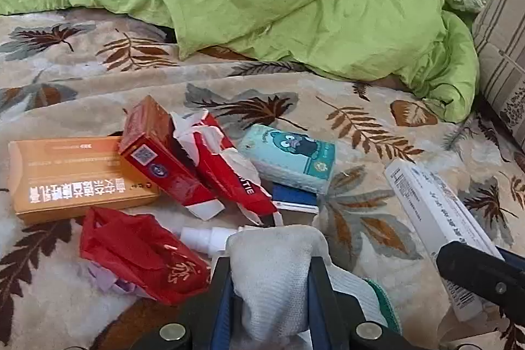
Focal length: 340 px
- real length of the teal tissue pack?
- About 2.9 inches.
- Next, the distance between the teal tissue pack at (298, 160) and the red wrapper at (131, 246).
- About 5.4 inches.
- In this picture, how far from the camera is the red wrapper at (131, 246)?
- About 6.4 inches.
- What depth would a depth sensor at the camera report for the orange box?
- About 7.3 inches.
